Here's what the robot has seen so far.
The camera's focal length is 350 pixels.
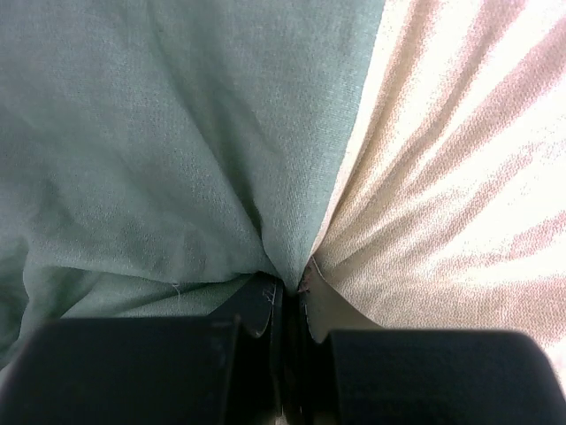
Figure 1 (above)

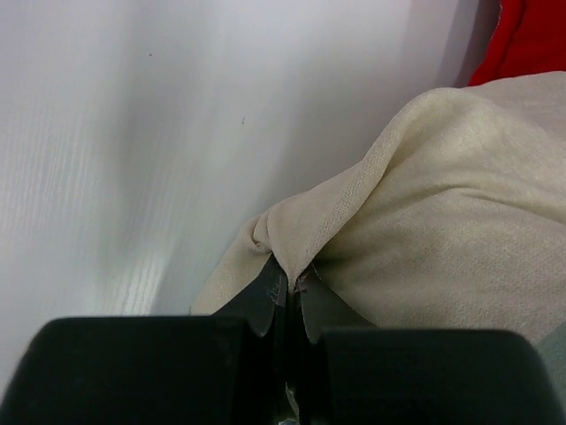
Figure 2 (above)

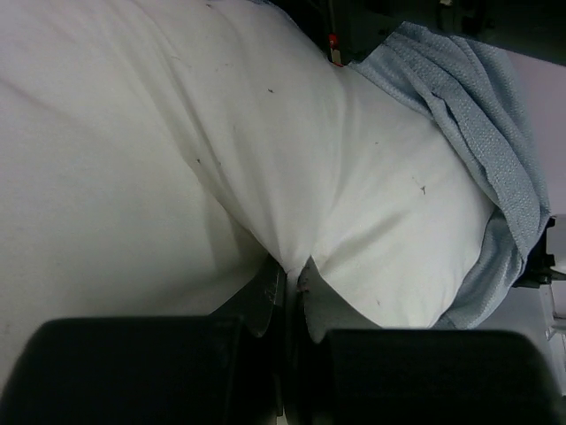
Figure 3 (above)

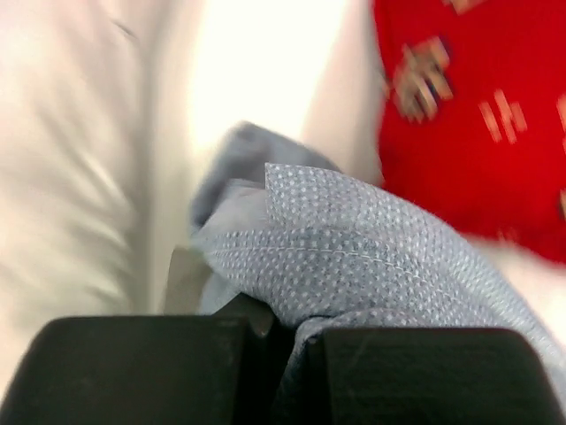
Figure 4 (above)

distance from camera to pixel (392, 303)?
around 8.1 cm
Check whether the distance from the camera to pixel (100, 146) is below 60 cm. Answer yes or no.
yes
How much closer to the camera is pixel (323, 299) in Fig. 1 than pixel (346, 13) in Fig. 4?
36.1 cm
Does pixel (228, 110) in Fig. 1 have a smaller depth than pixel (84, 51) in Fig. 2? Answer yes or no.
yes
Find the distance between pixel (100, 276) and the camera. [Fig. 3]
around 11.9 cm
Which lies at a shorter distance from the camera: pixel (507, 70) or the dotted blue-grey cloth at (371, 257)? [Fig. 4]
the dotted blue-grey cloth at (371, 257)
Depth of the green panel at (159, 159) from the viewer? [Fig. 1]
around 11.1 cm
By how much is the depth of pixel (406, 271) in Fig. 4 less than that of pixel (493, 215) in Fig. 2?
3.3 cm
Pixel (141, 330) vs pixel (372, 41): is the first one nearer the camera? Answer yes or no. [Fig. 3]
yes
